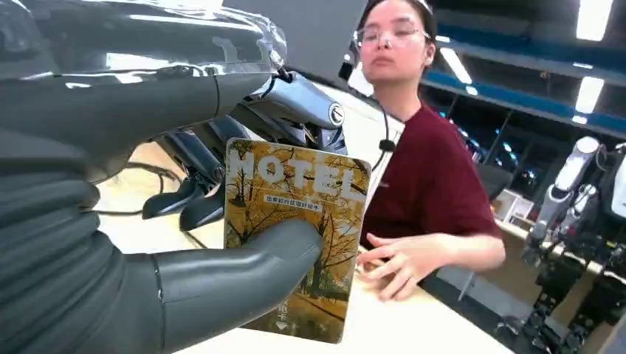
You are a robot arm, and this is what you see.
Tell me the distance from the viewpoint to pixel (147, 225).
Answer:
~39 cm
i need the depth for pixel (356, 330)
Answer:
~35 cm
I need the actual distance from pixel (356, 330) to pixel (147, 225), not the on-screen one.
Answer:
~28 cm
